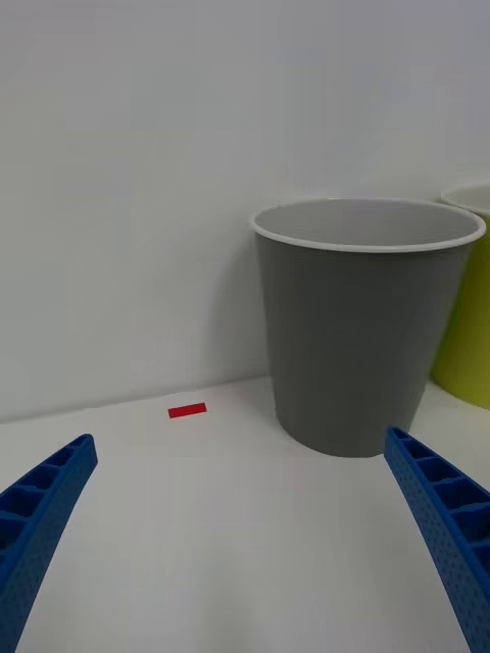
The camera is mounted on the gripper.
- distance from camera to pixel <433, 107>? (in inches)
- It's roughly 17.9 inches from the lens.
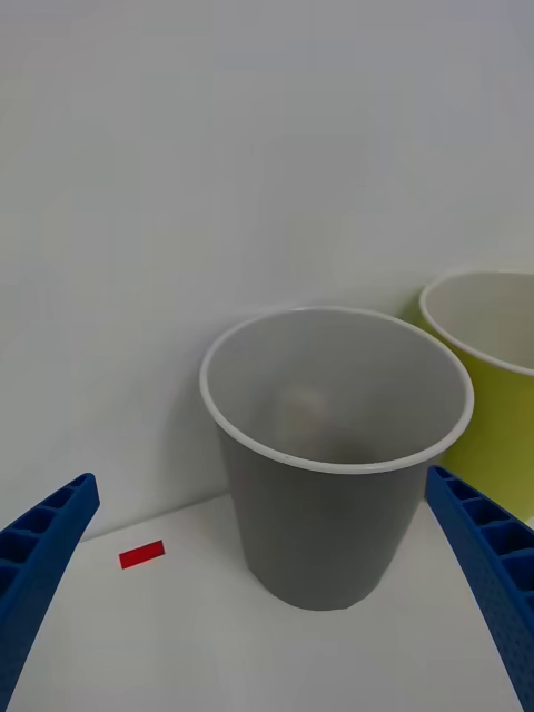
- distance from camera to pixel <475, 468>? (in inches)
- It's roughly 17.2 inches from the lens.
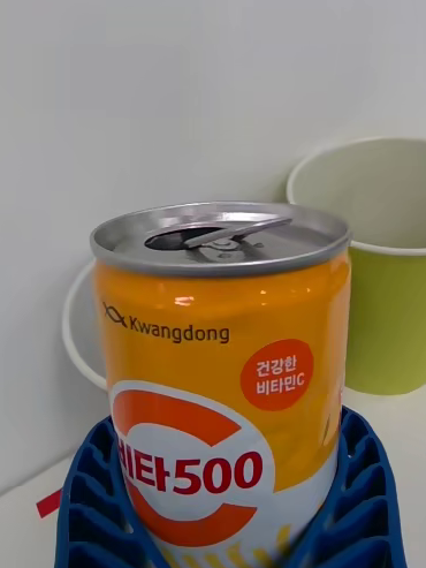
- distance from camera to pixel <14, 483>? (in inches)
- It's roughly 19.6 inches from the lens.
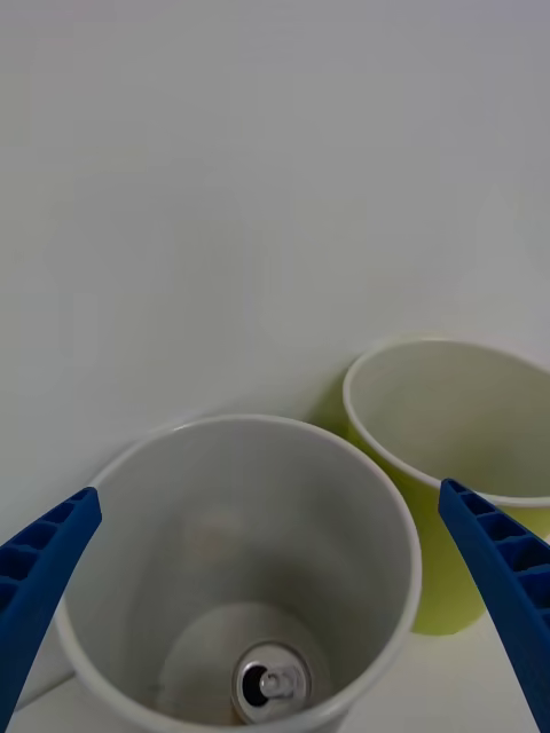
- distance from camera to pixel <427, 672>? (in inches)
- It's roughly 16.1 inches from the lens.
